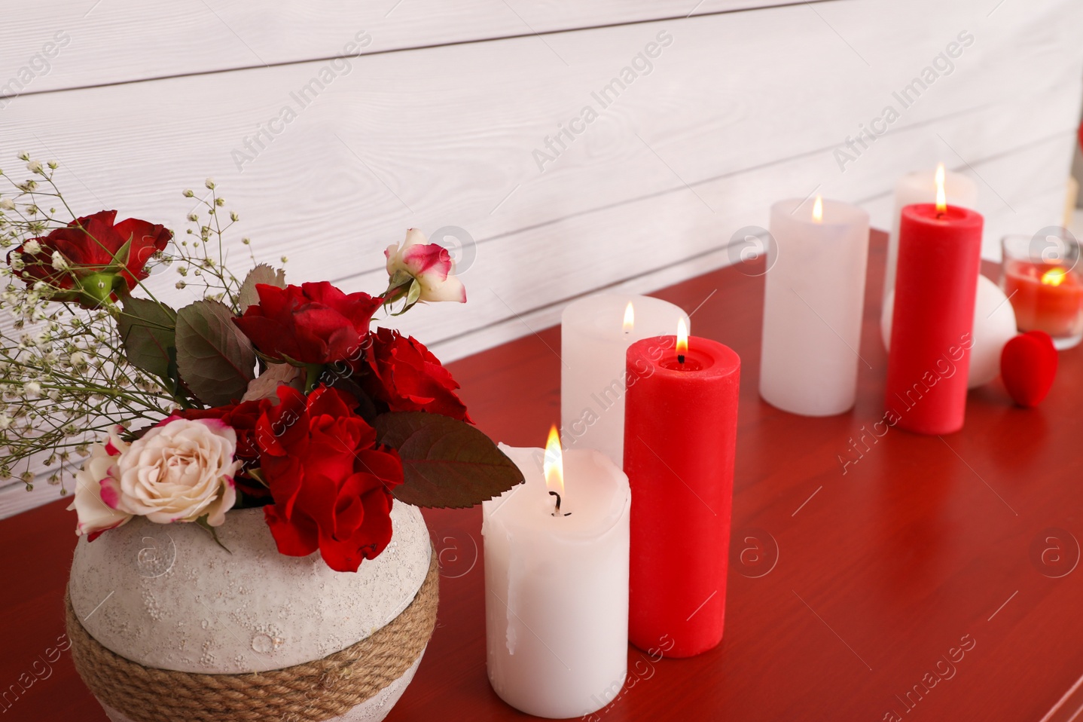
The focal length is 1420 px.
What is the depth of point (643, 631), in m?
0.746
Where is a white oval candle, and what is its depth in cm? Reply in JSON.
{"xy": [558, 584], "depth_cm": 66.9}
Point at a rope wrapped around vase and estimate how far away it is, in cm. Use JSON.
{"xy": [258, 689], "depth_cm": 60.6}
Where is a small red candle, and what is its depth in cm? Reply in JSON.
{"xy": [678, 488], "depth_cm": 70.8}
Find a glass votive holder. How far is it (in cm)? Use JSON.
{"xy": [1048, 283], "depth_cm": 110.2}
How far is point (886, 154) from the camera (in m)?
1.472
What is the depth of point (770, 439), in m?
0.975
